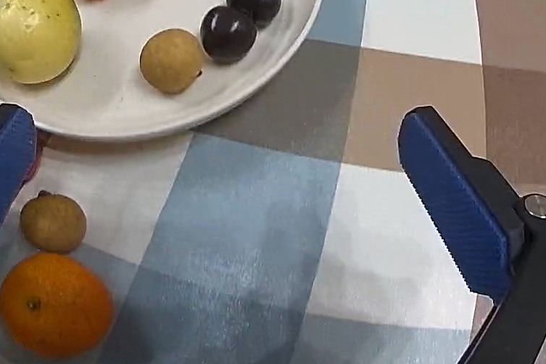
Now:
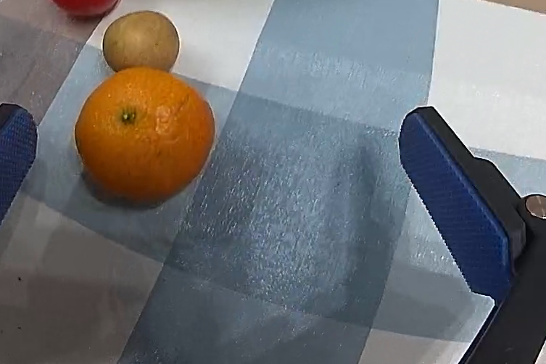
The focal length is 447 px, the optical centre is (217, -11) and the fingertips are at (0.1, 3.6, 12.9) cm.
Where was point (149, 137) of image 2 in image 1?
[53, 321]
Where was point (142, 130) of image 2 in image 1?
[46, 315]
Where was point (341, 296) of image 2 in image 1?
out of view
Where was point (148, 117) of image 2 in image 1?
[50, 306]
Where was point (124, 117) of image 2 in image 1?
[30, 305]
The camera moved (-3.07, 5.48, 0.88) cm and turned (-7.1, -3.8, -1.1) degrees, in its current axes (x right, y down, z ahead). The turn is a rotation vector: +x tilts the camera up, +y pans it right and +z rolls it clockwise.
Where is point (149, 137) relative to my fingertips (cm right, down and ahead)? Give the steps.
In image 1: (53, 321)
Lens distortion: too large to triangulate
Depth by eye ≈ 12.0 cm
Right of the camera ≈ -1.9 cm
Down from the camera ≈ 4.2 cm
Offset = (right, down, depth) − fingertips = (-1.9, 4.2, 12.0) − (0.1, 3.6, 12.9) = (-2.0, 0.6, -0.9) cm
Is that point where the fingertips would close? maybe
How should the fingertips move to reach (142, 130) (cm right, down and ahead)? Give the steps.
In image 1: (46, 315)
Lens distortion: too large to triangulate
Depth by eye ≈ 12.1 cm
Right of the camera ≈ -2.1 cm
Down from the camera ≈ 4.0 cm
Offset = (right, down, depth) − fingertips = (-2.1, 4.0, 12.1) − (0.1, 3.6, 12.9) = (-2.2, 0.4, -0.8) cm
Is that point where the fingertips would close? maybe
